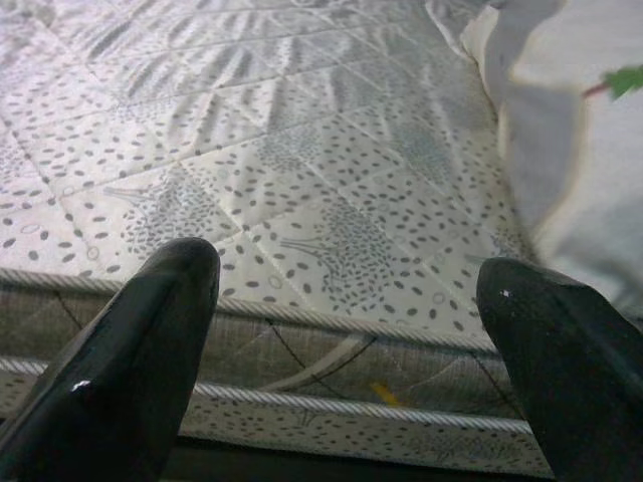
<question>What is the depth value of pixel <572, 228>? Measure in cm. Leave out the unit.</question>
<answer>27.4</answer>
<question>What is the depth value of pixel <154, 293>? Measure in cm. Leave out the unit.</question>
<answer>7.1</answer>
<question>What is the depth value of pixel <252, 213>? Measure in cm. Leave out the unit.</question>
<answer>33.1</answer>
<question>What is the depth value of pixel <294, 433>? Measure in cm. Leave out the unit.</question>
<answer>36.5</answer>
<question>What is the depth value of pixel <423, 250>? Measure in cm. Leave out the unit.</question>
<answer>33.8</answer>
